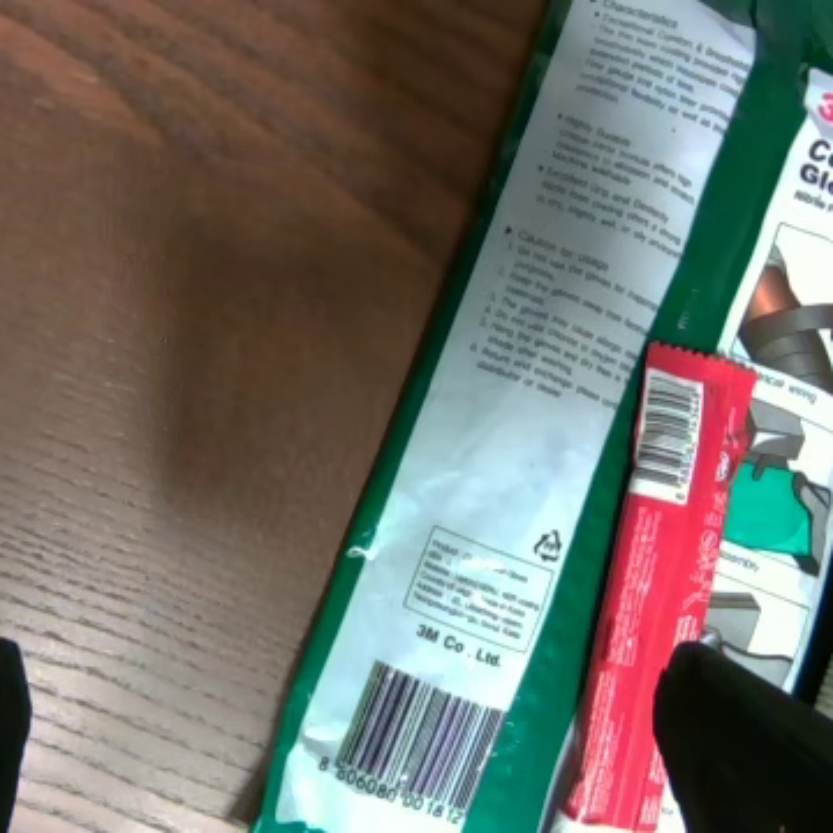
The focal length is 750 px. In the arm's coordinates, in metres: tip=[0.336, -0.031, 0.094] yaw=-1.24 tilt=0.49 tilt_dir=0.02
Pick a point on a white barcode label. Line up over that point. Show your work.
White barcode label: pixel (672, 394)
Spot straight below the gripper: (268, 547)
Gap right in the picture ≈ 0.102 m
Gap up in the picture ≈ 0.042 m
Picture right, in the arm's axes = (cos(yaw), sin(yaw)) = (cos(-1.24), sin(-1.24)) = (0.325, -0.946)
Picture up, in the arm's axes = (-sin(yaw), cos(yaw)) = (0.946, 0.325)
Move = gap right × picture right + gap up × picture up = 0.102 × (0.325, -0.946) + 0.042 × (0.946, 0.325) = (0.073, -0.083) m
New position = tip + move = (0.336, -0.031) + (0.073, -0.083) = (0.409, -0.114) m
Length of the move = √(0.073² + (-0.083)²) = 0.111 m
Lined up already (within 0.02 m)? 0.111 ≥ 0.02, so no
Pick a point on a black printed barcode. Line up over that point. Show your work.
Black printed barcode: pixel (419, 739)
Spot straight below the gripper: (268, 547)
Gap right in the picture ≈ 0.038 m
Gap up in the picture ≈ -0.047 m
Picture right, in the arm's axes = (cos(yaw), sin(yaw)) = (cos(-1.24), sin(-1.24)) = (0.325, -0.946)
Picture up, in the arm's axes = (-sin(yaw), cos(yaw)) = (0.946, 0.325)
Move = gap right × picture right + gap up × picture up = 0.038 × (0.325, -0.946) + (-0.047) × (0.946, 0.325) = (-0.032, -0.051) m
New position = tip + move = (0.336, -0.031) + (-0.032, -0.051) = (0.304, -0.082) m
Length of the move = √((-0.032)² + (-0.051)²) = 0.060 m
Lined up already (within 0.02 m)? 0.060 ≥ 0.02, so no
